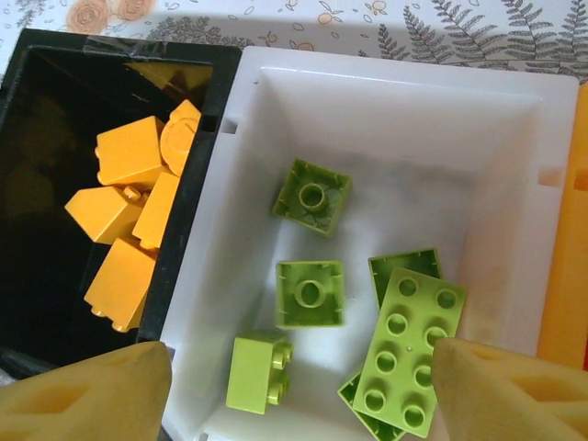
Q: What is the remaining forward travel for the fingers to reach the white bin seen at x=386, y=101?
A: 7.6 cm
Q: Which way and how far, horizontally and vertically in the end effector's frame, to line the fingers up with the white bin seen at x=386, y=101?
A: right by 3.4 cm; up by 5.5 cm
